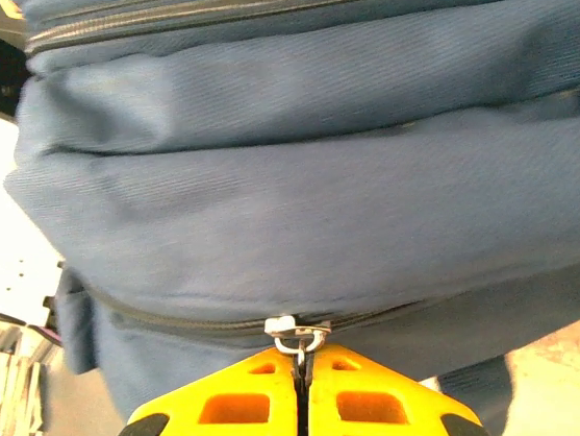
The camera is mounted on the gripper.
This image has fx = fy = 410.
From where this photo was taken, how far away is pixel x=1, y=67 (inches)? 6.2
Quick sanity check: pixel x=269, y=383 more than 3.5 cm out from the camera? Yes.
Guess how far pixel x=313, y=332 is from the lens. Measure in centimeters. 8.0
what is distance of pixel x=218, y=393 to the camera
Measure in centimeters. 7.1
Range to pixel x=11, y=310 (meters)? 0.439
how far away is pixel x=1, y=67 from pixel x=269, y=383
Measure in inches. 6.3
